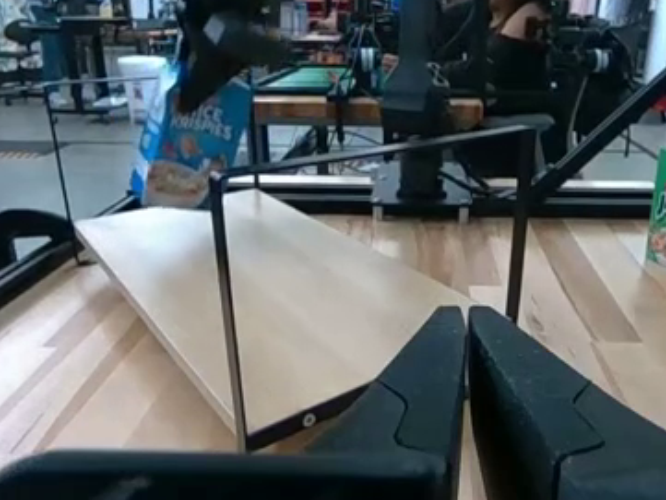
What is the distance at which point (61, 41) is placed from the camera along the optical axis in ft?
15.521

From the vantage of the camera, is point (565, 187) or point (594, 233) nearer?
point (594, 233)

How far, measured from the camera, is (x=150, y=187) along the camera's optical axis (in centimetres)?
53.5

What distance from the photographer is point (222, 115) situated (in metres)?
0.514

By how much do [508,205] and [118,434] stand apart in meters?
0.522

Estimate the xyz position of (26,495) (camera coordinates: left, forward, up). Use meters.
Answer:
(0.018, 0.038, -0.014)

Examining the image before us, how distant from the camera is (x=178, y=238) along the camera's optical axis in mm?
579

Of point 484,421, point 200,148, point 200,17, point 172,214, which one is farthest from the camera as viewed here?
point 172,214

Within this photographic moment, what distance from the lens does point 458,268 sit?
599 mm

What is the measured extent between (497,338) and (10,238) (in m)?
0.670

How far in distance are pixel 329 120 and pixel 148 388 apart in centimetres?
139.8

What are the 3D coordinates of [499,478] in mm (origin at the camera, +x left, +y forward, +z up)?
(-23, 80, -31)

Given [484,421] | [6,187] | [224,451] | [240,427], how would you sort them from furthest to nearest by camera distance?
[6,187] → [224,451] → [240,427] → [484,421]

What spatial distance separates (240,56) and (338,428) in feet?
1.338

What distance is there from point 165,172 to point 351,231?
246mm

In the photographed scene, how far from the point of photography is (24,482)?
3.8cm

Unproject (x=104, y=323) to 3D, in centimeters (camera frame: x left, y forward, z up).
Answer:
(18.7, 52.7, -6.1)

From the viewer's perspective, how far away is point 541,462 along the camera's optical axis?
0.063 m

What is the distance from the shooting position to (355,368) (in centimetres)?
36.5

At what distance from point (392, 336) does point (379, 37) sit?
1.495 metres

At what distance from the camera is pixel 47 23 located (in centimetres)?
455.7

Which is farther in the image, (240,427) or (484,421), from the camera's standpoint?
(240,427)

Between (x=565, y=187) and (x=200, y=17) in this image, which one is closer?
(x=200, y=17)
